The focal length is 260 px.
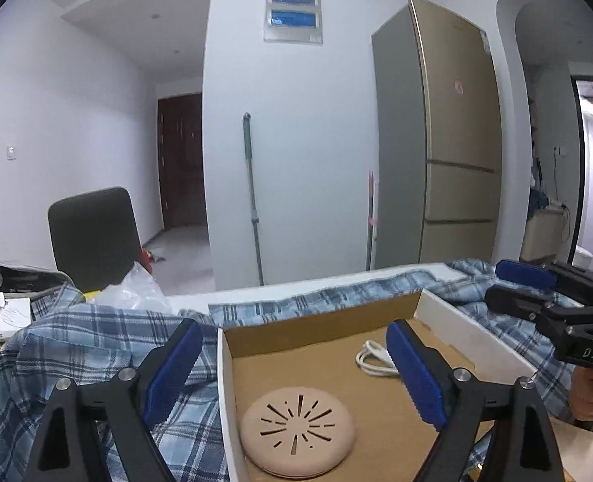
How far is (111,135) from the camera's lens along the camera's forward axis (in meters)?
1.988

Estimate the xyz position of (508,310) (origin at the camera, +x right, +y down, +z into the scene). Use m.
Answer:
(0.142, 0.044, 0.122)

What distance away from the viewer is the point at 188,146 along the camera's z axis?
3.433 metres

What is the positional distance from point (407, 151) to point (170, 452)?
1.222 metres

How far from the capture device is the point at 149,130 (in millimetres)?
2993

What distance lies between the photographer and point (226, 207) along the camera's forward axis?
1270 millimetres

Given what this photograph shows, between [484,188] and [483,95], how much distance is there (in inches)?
17.83

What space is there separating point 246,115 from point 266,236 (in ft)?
2.094

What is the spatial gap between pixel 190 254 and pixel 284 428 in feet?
9.456

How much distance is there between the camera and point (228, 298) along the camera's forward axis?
0.357 meters

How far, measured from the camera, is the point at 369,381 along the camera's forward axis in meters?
0.198

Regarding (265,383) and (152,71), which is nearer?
(265,383)

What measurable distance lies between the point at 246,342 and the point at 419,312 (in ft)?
0.675

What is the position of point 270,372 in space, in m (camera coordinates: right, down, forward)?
(-0.024, 0.121, 0.212)

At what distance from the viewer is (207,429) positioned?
0.489 feet

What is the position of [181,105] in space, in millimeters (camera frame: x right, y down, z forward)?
(-1754, -2092, 3236)

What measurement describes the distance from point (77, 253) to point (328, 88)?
136.6 centimetres

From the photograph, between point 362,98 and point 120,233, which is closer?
point 120,233

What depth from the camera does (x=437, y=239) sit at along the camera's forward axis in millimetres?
974

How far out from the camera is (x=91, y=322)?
16.9 cm

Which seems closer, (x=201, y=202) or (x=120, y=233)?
(x=120, y=233)

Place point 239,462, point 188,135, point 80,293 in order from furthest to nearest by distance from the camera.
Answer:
point 188,135 > point 80,293 > point 239,462

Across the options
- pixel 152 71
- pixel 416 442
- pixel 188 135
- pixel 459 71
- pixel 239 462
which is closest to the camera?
pixel 239 462
